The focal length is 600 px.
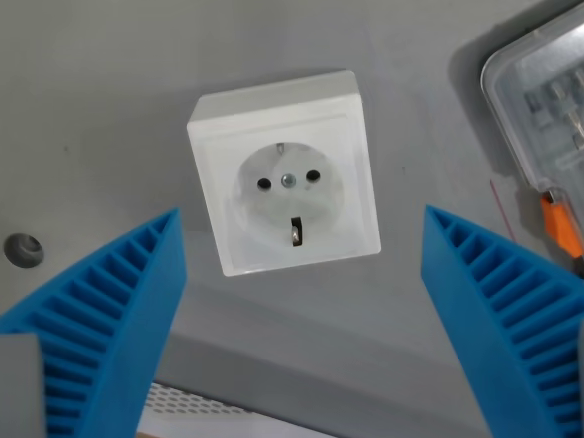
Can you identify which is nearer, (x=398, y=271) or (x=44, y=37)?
(x=44, y=37)

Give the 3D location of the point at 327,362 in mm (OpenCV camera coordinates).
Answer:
(18, 72, 302)

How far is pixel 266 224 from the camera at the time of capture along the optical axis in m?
0.228

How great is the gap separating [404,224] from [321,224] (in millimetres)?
62

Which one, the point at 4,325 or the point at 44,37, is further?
the point at 44,37

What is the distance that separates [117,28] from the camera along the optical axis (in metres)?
0.242

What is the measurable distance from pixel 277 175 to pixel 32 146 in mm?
110

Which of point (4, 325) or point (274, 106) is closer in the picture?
point (4, 325)

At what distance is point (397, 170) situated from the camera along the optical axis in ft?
0.861

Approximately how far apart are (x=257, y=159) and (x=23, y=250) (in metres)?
0.130

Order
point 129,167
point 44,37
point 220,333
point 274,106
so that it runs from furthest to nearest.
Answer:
point 220,333
point 129,167
point 44,37
point 274,106

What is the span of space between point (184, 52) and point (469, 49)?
0.374 feet

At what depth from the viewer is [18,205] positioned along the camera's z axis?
0.895 feet

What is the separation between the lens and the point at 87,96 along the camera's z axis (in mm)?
253

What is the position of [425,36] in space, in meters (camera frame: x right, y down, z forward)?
(0.053, -0.072, 0.240)

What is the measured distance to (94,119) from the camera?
257 millimetres

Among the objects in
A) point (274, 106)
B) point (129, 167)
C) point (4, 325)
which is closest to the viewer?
point (4, 325)

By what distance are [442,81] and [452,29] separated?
20 mm

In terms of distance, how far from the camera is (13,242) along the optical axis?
0.281 metres

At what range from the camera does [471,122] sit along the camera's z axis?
0.253 meters

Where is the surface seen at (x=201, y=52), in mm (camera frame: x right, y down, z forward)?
(-36, -67, 244)

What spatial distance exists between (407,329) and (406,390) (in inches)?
1.44

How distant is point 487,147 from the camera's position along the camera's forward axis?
0.258 metres
